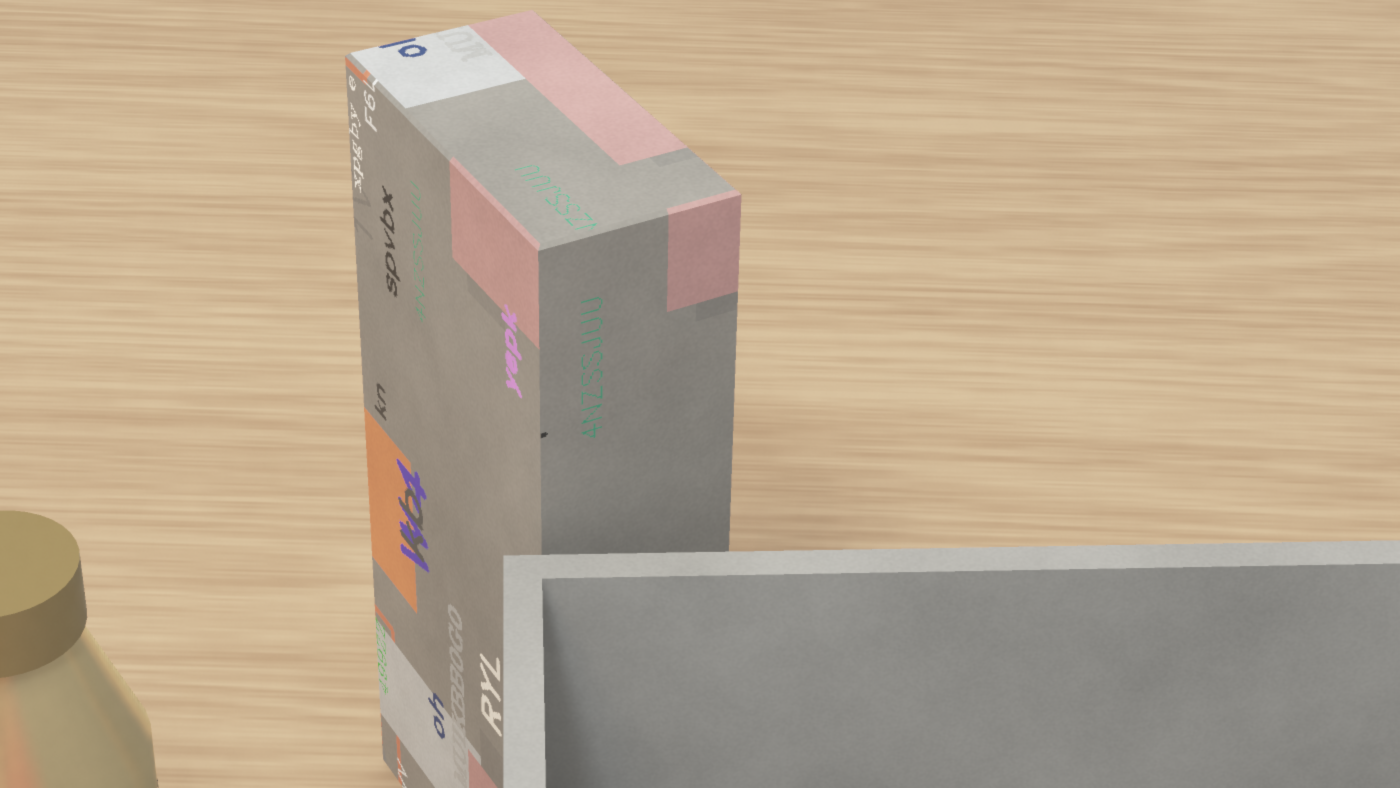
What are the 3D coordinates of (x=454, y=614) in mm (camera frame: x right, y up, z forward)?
(-50, -45, 580)

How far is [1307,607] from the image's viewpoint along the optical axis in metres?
0.53

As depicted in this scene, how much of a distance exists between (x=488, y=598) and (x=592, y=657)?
4.3cm

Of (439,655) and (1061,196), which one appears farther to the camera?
(1061,196)

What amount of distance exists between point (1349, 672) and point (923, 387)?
25.6cm

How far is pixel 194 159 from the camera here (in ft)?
2.86

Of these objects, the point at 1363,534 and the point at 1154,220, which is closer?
the point at 1363,534

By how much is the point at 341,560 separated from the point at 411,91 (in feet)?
0.67

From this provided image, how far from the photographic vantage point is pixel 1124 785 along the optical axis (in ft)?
1.80

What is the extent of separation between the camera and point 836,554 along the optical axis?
1.709 ft

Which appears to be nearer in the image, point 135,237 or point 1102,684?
point 1102,684

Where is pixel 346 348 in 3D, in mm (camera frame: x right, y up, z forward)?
(-97, 13, 789)

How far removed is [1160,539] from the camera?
28.55 inches

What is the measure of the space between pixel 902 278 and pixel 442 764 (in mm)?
265

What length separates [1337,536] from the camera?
728mm

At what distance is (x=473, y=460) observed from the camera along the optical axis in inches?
21.52

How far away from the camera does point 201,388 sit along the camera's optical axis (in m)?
0.77

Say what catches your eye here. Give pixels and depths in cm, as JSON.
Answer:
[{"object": "box", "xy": [524, 353], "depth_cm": 50.9}]
